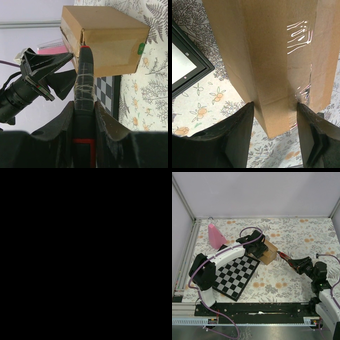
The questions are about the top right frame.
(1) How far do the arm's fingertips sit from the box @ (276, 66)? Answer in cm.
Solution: about 5.3 centimetres
